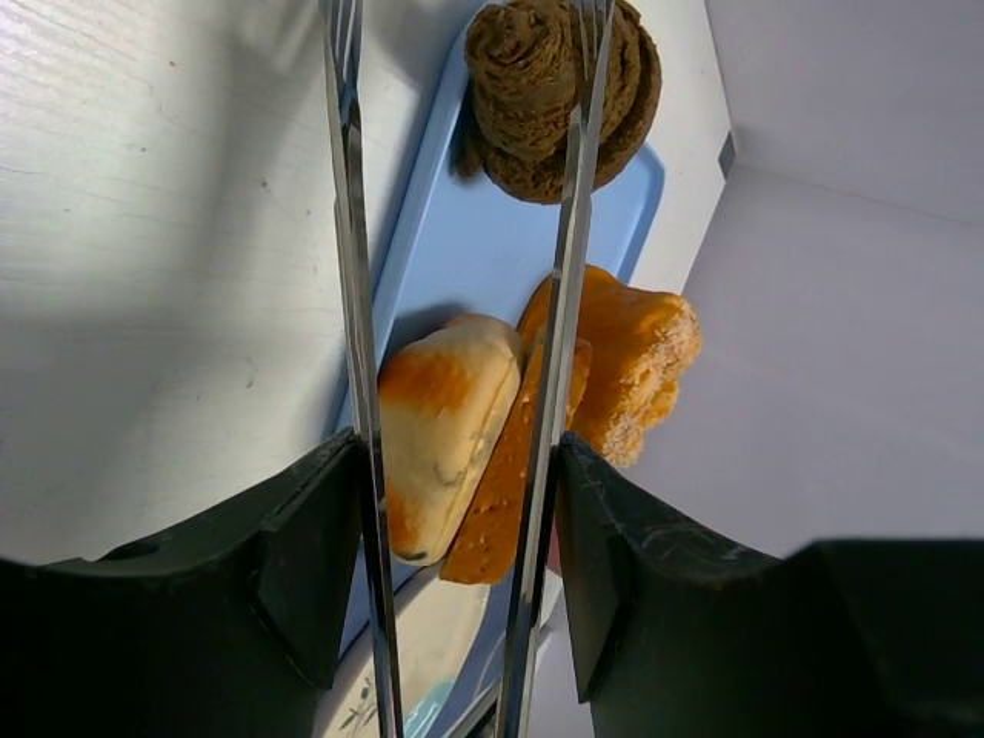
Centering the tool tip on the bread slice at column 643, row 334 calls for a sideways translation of 8.9 cm to the right.
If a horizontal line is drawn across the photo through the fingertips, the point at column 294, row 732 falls below it.
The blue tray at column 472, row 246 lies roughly 13.3 cm from the fingertips.
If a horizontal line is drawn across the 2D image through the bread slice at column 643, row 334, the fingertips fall below it.
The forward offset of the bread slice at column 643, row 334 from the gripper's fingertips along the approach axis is 13.5 cm.
